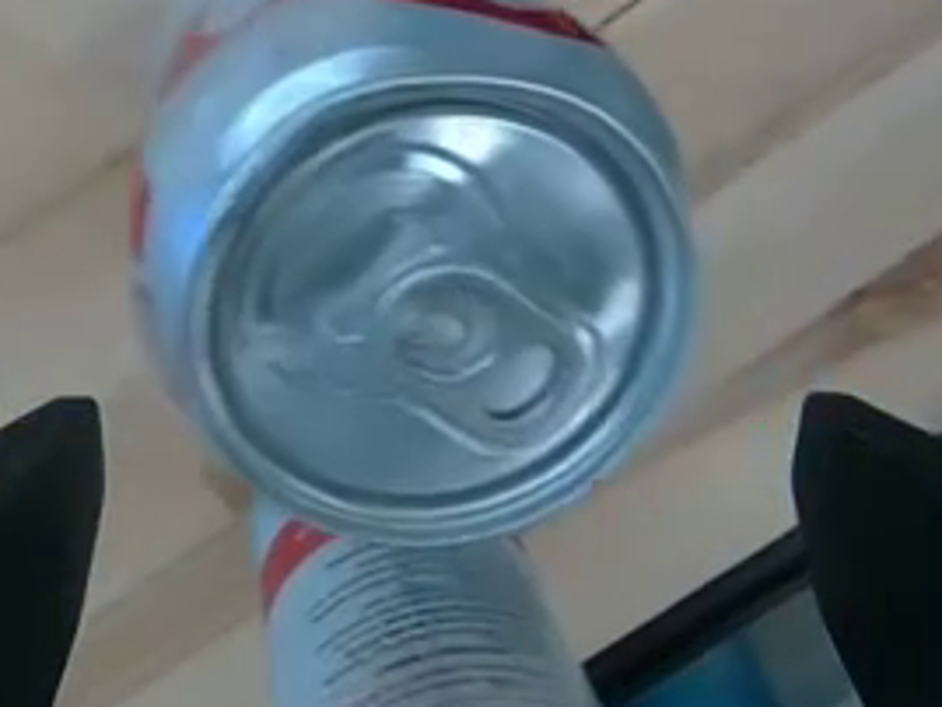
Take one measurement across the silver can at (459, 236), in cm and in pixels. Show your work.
True size ≈ 6.6 cm
Endpoints: (131, 236), (688, 236)
Size in pixels = 688 - 131 = 557 px
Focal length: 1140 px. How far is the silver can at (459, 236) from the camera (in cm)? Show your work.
Distance from the camera = focal length · true size / size in pixels = 1140 · 6.6 / 557 = 13.5 cm
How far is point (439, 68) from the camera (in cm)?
12.1
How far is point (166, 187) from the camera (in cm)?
12.9
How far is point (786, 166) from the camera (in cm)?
26.5
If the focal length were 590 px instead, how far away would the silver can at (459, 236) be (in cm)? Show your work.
Distance from the camera = focal length · true size / size in pixels = 590 · 6.6 / 557 = 7.0 cm
